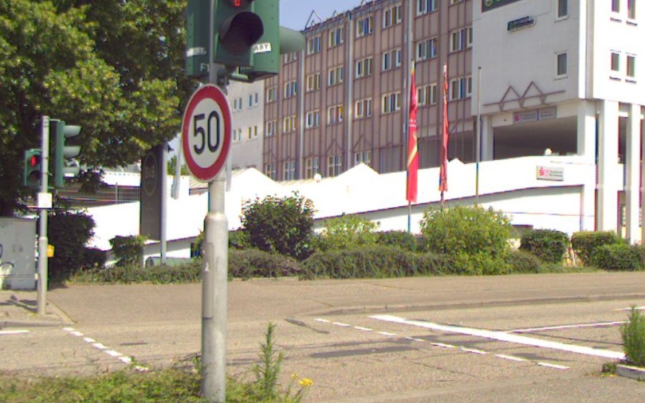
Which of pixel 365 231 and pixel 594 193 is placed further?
pixel 594 193

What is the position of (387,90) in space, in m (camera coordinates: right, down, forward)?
(4.42, -7.37, 54.35)

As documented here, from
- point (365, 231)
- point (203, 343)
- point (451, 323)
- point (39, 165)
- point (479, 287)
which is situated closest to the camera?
point (203, 343)

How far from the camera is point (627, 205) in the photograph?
40.9m

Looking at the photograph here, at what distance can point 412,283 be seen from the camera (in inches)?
766

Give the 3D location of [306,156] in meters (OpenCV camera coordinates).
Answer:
(-1.29, -3.50, 63.66)

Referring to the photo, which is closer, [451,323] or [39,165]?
[451,323]

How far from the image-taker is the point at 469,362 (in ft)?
29.3

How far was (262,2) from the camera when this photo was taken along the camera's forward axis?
16.3ft

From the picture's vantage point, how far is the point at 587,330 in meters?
12.0

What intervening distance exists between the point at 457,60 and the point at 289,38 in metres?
44.7

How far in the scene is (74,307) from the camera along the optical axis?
46.7 feet

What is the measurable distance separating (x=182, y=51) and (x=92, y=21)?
129 inches

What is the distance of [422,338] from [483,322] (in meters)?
2.15

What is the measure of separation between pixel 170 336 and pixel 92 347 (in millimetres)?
1441

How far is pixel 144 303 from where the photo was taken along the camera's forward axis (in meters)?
15.0

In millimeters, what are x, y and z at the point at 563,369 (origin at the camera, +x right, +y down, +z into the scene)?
(2542, 1717, 8333)

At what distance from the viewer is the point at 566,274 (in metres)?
23.0

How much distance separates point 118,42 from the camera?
2034cm

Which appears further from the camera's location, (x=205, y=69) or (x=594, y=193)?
(x=594, y=193)

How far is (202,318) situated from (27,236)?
5.84m

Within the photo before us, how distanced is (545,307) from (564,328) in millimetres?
3600

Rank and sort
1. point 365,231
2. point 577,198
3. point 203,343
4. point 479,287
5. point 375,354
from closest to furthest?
point 375,354, point 203,343, point 479,287, point 365,231, point 577,198
